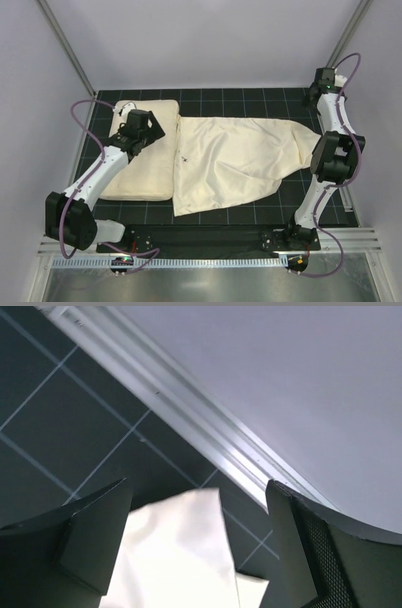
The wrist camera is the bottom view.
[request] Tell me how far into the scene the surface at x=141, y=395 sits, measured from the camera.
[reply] 296 mm
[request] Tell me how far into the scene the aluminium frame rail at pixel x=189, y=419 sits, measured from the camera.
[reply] 305 mm
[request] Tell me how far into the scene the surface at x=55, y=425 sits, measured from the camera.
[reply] 285 mm
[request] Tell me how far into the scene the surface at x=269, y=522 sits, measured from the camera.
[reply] 322 mm
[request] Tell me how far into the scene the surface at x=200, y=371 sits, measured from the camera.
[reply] 276 mm
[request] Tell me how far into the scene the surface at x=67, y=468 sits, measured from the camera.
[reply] 288 mm
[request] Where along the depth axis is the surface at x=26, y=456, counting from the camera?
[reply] 282 mm
